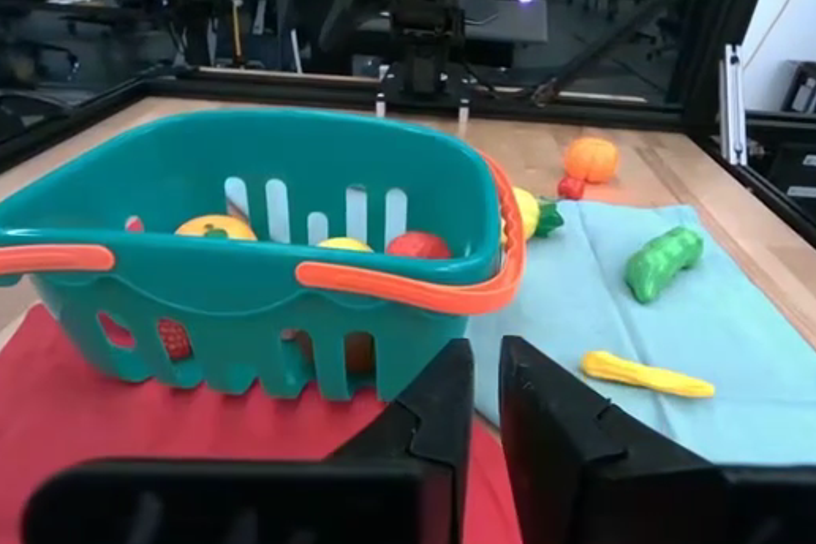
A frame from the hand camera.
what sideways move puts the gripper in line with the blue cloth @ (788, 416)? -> Close to 0.17 m right.
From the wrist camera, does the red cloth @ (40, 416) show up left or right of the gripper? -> Easy: left.
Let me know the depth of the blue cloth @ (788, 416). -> Its depth is about 0.27 m.
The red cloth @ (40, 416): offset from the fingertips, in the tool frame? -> The gripper should go 0.20 m left, 0.09 m down and 0.10 m forward.
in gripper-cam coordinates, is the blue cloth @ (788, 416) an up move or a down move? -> Needs to go down.
